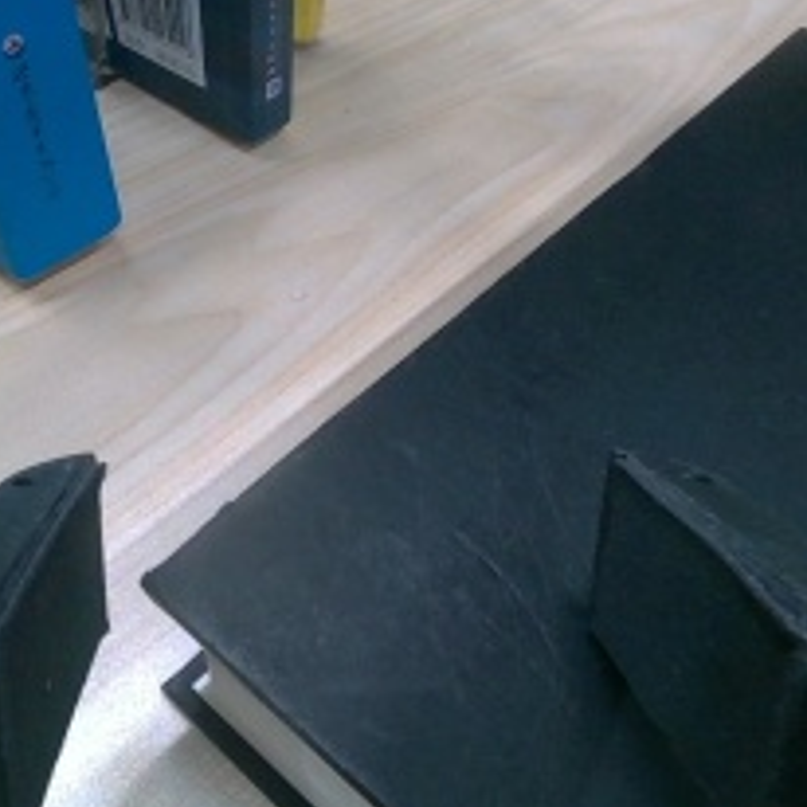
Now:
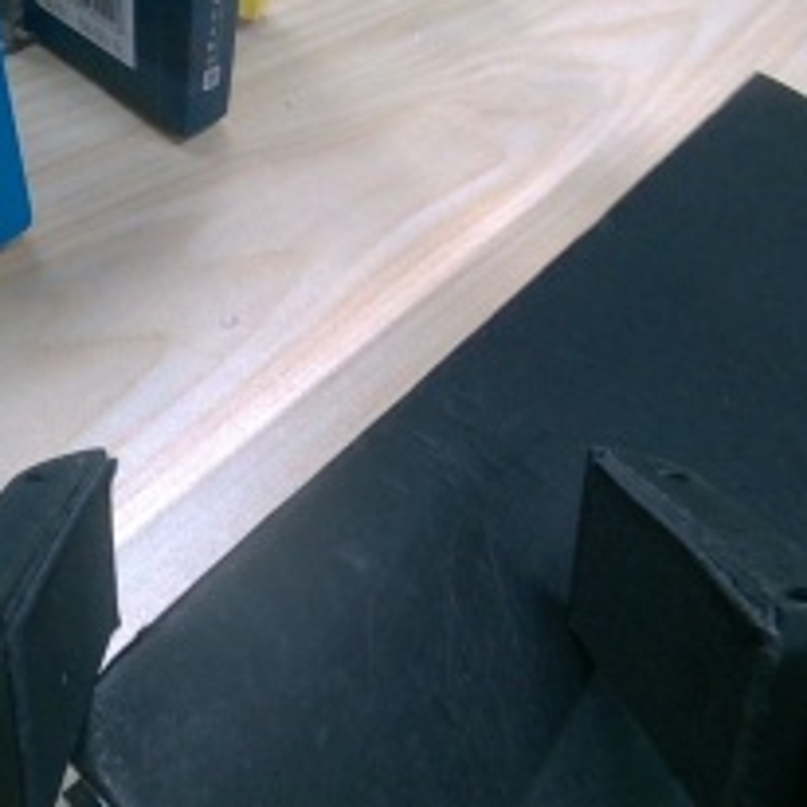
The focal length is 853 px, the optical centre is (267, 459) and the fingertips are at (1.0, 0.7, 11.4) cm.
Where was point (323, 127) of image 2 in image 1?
[380, 127]
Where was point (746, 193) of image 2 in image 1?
[783, 134]
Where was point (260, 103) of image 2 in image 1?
[320, 112]
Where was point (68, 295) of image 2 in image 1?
[155, 283]
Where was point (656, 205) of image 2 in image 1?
[692, 149]
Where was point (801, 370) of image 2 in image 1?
out of view
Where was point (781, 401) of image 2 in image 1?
out of view
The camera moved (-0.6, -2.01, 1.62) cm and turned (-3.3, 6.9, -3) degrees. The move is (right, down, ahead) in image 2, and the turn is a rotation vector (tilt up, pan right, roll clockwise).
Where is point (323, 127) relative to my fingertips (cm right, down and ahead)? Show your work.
Match in image 1: (380, 127)
Lens distortion: small
With the camera's turn undone = (380, 127) rotated by (3.3, -6.9, 3) degrees = (297, 77)
Parallax in y = 77 - 127 = -50 px
Pixels from centre = 77 - 459 = -382 px
Depth = (focal length * move down - pixels from centre * move ahead) / parallax = (853 * (-2.01) - (-382) * 1.62) / (-50) = (-1714.53 - (-618.84)) / (-50) = -1095.69 / (-50) = 21.9 cm
Right of the camera = (x - centre x) * depth / focal length = (323 - 267) * 21.9 / 853 = 1.4 cm
Down from the camera = (y - centre y) * depth / focal length = (127 - 459) * 21.9 / 853 = -8.5 cm
From the fingertips = (right, down, depth) - fingertips = (1.4, -8.5, 21.9) - (1.0, 0.7, 11.4) = (0.4, -9.2, 10.5) cm
Would closing now pinch that exact spot? no
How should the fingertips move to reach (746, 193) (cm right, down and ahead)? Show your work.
Match in image 1: (783, 134)
Lens distortion: small
With the camera's turn undone = (783, 134) rotated by (3.3, -6.9, 3) degrees = (678, 123)
Parallax in y = 123 - 193 = -70 px
Pixels from centre = 123 - 459 = -336 px
Depth = (focal length * move down - pixels from centre * move ahead) / parallax = (853 * (-2.01) - (-336) * 1.62) / (-70) = (-1714.53 - (-544.32)) / (-70) = -1170.21 / (-70) = 16.7 cm
Right of the camera = (x - centre x) * depth / focal length = (746 - 267) * 16.7 / 853 = 9.4 cm
Down from the camera = (y - centre y) * depth / focal length = (193 - 459) * 16.7 / 853 = -5.2 cm
From the fingertips = (right, down, depth) - fingertips = (9.4, -5.2, 16.7) - (1.0, 0.7, 11.4) = (8.4, -5.9, 5.3) cm
Would closing now pinch that exact spot? no
